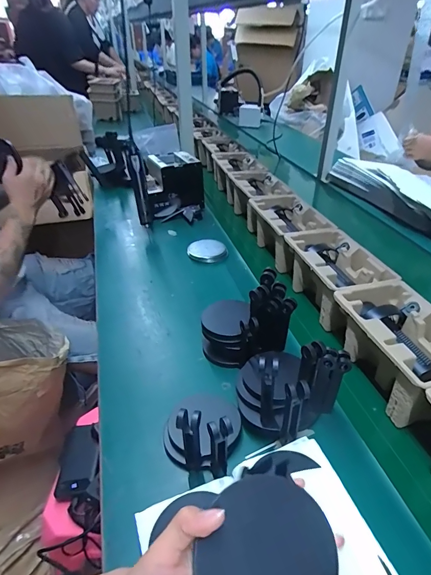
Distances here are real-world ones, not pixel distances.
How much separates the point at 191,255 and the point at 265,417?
0.522 meters

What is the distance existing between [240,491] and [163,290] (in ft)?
1.915

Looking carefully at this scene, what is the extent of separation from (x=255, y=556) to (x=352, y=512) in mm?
194

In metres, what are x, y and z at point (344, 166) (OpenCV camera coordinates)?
(0.511, -0.473, 1.407)

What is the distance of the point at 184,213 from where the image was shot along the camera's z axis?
1.084 m

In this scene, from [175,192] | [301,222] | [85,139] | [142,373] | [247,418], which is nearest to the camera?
[247,418]

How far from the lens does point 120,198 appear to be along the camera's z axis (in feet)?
3.985

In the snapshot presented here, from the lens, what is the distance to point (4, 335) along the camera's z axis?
0.864 meters

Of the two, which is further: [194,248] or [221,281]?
[194,248]

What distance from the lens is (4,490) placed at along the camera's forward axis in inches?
36.09

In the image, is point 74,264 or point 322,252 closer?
point 322,252

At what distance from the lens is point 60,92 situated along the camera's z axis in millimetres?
1537

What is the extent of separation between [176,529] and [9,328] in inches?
30.63

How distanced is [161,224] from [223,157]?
45.8 centimetres

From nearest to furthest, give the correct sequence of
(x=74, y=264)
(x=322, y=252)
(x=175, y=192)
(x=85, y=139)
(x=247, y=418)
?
1. (x=247, y=418)
2. (x=322, y=252)
3. (x=175, y=192)
4. (x=74, y=264)
5. (x=85, y=139)

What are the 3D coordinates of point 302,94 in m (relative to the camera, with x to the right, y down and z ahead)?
(0.561, -1.228, 2.346)

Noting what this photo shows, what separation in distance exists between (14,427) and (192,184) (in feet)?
2.555

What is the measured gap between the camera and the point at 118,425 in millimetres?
498

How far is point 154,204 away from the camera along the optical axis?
1.068 m

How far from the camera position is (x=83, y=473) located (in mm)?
682

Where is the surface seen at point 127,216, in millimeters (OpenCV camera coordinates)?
(-266, -214, 1131)

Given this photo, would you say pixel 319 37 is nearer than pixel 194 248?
No

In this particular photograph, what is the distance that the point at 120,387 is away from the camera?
55.7 cm
